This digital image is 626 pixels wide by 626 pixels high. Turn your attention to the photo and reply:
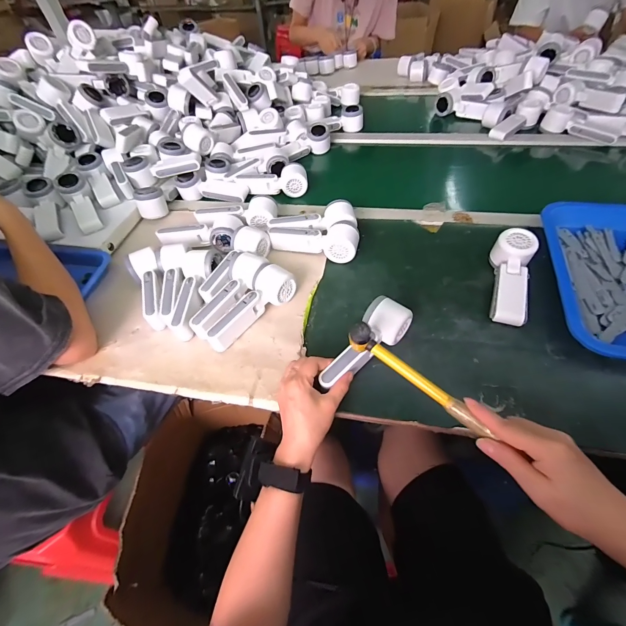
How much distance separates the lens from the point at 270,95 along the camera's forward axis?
85.8cm

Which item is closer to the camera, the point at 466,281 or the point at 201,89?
the point at 466,281

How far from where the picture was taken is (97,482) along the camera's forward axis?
560 millimetres

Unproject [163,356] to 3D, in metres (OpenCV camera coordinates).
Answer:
(-0.233, 0.068, 0.494)

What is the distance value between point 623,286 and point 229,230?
2.124 ft

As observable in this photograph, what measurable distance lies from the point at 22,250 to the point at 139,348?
0.226 m

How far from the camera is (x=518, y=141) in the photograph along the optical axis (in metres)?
0.823

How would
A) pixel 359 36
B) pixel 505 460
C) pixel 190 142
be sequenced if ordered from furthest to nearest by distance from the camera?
pixel 359 36, pixel 190 142, pixel 505 460

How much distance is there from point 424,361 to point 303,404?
193mm

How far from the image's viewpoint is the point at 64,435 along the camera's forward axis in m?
0.542

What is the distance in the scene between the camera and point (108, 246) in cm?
62.9

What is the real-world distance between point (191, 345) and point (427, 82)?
1.186m

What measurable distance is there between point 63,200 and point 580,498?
956 millimetres

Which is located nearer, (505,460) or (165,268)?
(505,460)

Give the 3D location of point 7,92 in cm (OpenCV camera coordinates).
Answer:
(-72.5, -52.4, 75.5)

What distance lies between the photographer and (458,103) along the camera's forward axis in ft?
2.934

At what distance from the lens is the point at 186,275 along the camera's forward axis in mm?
548

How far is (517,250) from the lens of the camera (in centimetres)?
50.3

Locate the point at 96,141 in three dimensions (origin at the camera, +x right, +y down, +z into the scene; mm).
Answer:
(-514, -406, 753)

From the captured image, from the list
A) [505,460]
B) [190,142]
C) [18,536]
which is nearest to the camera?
[505,460]

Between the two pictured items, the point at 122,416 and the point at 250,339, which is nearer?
the point at 250,339

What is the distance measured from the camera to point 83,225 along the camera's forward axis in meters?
0.629

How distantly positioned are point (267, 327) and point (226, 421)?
599mm
